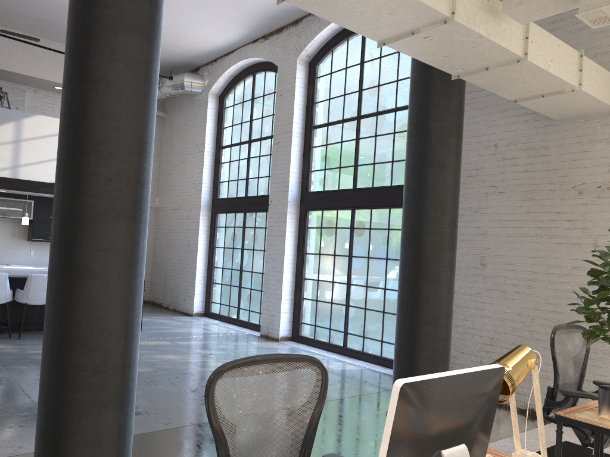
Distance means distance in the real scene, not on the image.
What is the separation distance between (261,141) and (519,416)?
22.0 feet

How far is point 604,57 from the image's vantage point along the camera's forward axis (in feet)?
16.6

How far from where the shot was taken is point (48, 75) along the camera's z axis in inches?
416

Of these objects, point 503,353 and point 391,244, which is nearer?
point 503,353

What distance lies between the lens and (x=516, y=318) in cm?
556

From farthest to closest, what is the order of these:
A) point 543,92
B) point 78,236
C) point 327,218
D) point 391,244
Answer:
point 327,218, point 391,244, point 543,92, point 78,236

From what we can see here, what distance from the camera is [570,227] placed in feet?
17.0

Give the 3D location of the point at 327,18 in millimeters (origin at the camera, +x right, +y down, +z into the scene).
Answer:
(142, -1391, 3360)

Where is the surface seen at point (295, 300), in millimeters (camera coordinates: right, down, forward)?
(-165, 1078, 8871)

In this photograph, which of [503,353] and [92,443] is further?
[503,353]

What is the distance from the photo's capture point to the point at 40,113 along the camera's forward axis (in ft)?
36.9

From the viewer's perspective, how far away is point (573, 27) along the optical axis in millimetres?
5305

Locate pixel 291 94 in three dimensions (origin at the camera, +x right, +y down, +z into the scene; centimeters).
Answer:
(-24, -239, 891)

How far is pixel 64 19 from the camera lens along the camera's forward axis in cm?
952

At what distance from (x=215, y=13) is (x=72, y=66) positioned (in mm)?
6604

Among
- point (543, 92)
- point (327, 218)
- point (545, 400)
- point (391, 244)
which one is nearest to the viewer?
point (545, 400)

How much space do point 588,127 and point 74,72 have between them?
4595 millimetres

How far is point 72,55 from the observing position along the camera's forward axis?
2930 mm

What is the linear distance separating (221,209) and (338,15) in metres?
7.95

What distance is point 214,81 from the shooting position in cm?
1103

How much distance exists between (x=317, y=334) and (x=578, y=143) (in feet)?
15.8

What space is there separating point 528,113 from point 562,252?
152cm
